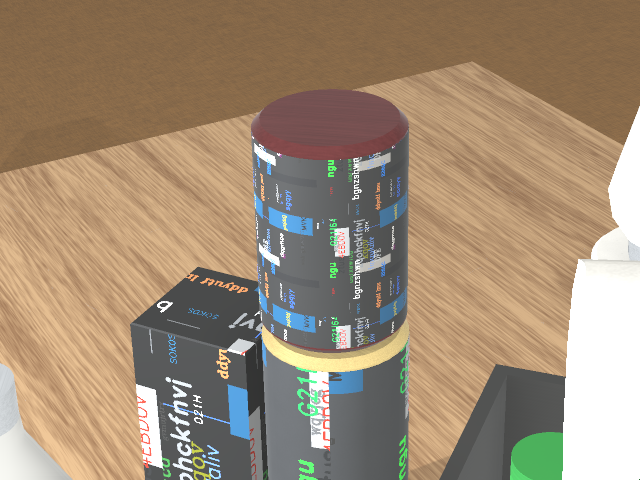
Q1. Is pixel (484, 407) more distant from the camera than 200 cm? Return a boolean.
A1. False

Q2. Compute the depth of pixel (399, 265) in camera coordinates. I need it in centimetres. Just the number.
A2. 70.6

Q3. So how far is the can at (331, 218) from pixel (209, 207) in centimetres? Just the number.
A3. 66.9

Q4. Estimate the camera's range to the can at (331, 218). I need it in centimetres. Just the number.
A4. 67.2

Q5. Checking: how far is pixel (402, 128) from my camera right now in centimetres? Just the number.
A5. 68.0

